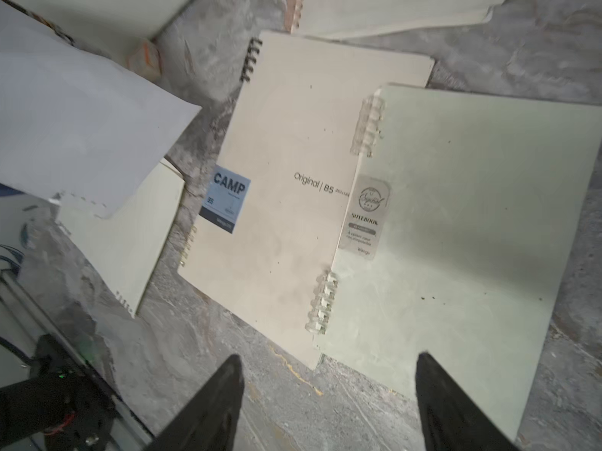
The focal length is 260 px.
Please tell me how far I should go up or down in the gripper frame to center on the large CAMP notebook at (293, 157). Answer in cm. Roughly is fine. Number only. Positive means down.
-3
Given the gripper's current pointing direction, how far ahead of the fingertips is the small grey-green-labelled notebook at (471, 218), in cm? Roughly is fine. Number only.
11
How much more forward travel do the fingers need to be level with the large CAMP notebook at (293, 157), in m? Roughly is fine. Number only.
0.19
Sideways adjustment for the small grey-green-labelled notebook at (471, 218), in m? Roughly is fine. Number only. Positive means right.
0.10
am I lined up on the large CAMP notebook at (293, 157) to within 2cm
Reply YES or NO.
NO
